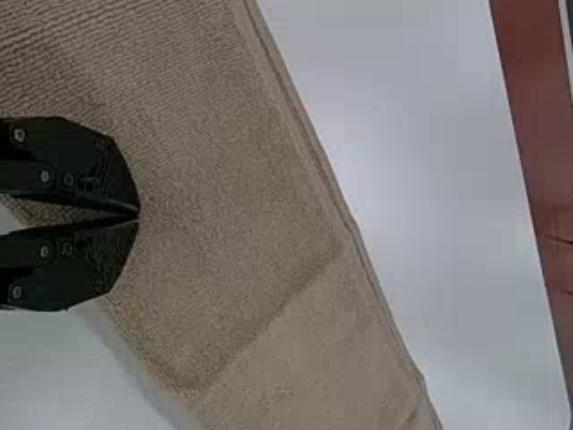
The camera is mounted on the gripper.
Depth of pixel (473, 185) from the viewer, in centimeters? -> Roughly 40.8 cm.
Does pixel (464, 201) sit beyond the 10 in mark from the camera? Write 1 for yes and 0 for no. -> 1
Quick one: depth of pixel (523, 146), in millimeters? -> Roughly 2303 mm.
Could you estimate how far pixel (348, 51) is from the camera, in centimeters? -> Roughly 28.9 cm.
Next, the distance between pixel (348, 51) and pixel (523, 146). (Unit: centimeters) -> Roughly 242.6 cm.
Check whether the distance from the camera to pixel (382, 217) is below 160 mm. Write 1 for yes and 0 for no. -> 0
